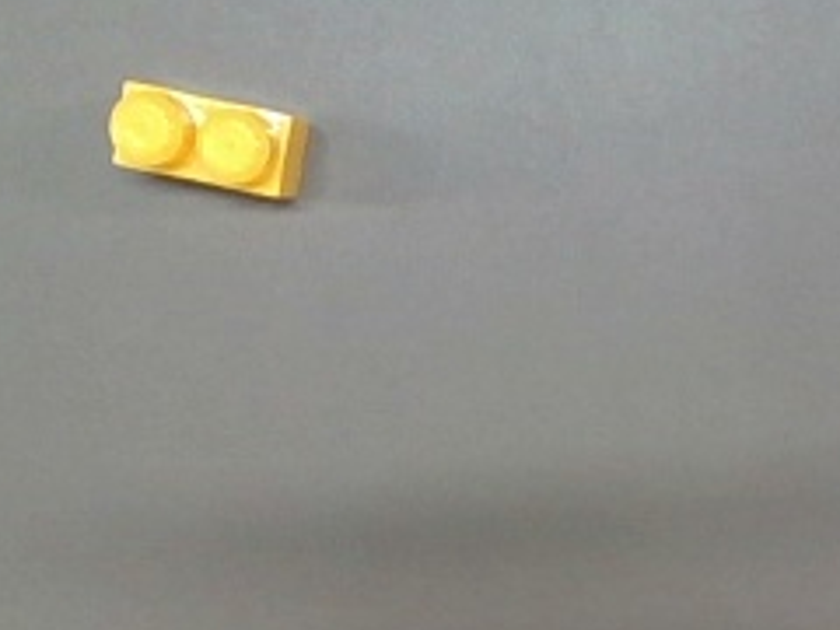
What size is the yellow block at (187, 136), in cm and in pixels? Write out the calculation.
Real size ≈ 6.9 cm
Edges: (110, 120), (302, 160)
Apparent size = sqrt((302 - 110)^2 + (160 - 120)^2) = 196 px
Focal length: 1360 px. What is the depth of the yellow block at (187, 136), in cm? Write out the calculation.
Distance from the camera = focal length * real size / apparent size = 1360 * 6.9 / 196 = 47.9 cm
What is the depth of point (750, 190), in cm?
53.9
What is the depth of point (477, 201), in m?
0.539
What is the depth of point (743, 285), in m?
0.546
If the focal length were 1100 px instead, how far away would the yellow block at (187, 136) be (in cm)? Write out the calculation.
Distance from the camera = focal length * real size / apparent size = 1100 * 6.9 / 196 = 38.7 cm
